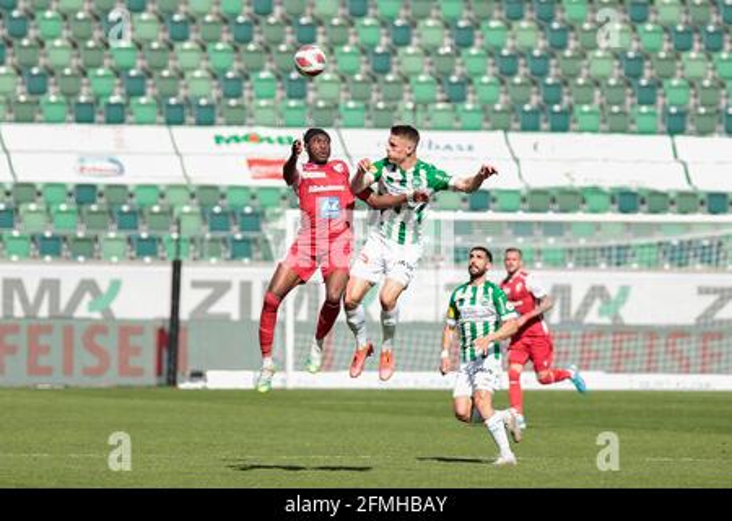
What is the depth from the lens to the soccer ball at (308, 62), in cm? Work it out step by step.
Edge pixels: (293, 60), (326, 60)
Physical size across the line of sight ~ 27.8 cm
Size in the image = 326 - 293 = 33 px
Focal length ~ 2030 px
Distance from the camera = focal length * physical size / size in the image = 2030 * 27.8 / 33 = 1710.1 cm
